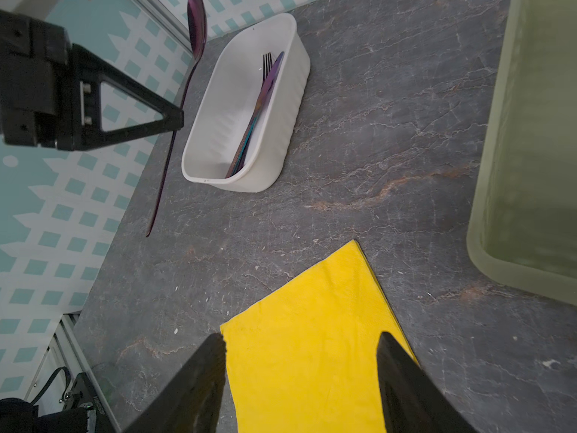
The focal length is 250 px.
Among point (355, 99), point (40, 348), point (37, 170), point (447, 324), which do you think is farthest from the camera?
point (40, 348)

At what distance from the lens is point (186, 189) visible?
0.484m

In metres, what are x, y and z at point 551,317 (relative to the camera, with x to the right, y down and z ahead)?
(0.180, 0.065, 0.165)

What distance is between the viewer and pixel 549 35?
0.202 metres

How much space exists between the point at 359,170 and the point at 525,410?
221 millimetres

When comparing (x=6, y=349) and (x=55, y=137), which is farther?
(x=6, y=349)

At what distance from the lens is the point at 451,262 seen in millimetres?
207

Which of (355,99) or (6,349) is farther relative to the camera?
(6,349)

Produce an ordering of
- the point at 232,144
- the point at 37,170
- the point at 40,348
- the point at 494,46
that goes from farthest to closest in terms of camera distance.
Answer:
1. the point at 40,348
2. the point at 37,170
3. the point at 232,144
4. the point at 494,46

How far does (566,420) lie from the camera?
0.152m

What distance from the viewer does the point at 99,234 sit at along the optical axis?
660 mm

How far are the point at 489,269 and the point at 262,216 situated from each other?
0.872ft

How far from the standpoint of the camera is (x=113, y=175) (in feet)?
2.155

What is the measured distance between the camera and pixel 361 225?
0.264 metres

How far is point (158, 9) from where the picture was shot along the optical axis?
63.3cm

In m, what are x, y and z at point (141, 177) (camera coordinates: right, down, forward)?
(-0.348, -0.087, 0.615)

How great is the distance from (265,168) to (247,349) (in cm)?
20.3

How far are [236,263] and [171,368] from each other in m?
0.166

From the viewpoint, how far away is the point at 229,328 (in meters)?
0.323

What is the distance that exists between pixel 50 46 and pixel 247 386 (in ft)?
1.030

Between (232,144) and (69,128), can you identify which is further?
(232,144)

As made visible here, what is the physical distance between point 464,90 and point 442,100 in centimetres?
1.9

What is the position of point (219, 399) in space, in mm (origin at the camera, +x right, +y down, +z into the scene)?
(-24, 61, 93)
